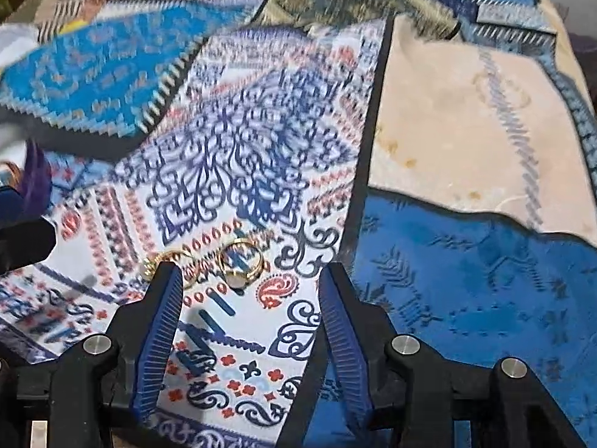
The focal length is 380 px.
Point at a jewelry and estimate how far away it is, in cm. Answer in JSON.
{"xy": [239, 279], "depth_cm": 15.1}
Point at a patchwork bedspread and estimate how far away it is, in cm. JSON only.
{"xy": [374, 98], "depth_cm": 22.3}
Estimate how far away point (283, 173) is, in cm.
18.3
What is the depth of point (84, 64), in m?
0.344
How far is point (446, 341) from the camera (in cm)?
11.6
